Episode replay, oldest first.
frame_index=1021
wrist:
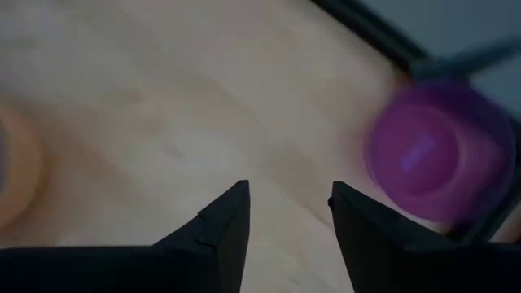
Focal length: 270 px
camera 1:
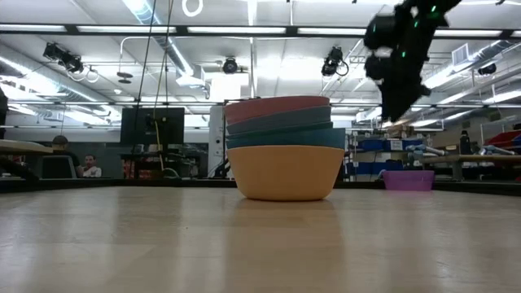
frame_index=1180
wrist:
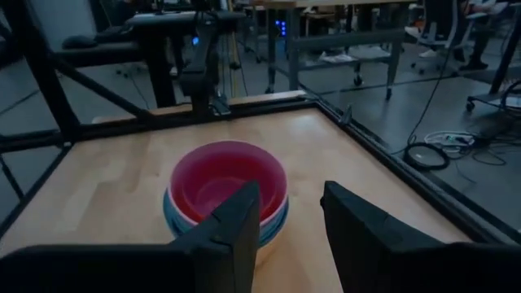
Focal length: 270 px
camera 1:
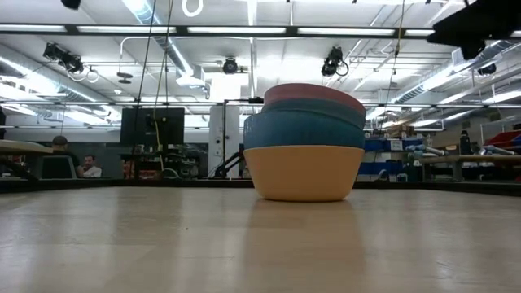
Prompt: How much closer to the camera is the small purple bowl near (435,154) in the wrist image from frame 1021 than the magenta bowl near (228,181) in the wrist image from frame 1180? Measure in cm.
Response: 15.9

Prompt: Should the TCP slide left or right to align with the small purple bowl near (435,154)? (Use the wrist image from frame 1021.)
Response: right

